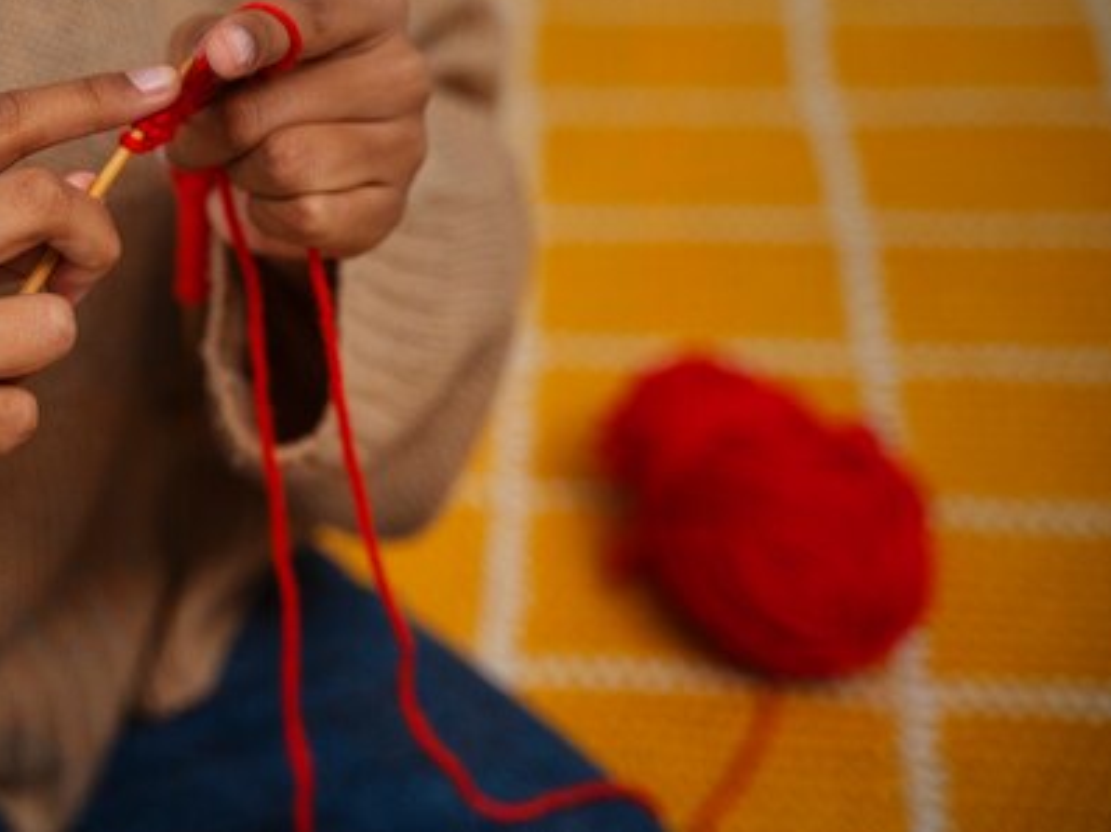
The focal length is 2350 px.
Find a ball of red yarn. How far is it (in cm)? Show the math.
Pixel: (769, 520)
Opposite edges: (626, 397), (900, 637)
Span in the image = √((900 - 626)² + (637 - 397)²) = 364 px
Actual span ≈ 11.0 cm
Distance from the camera = focal length · actual span / span in the image = 2350 · 11.0 / 364 = 71.0 cm
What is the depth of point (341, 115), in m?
0.47
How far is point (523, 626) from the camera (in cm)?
76.4
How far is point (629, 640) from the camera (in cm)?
74.8
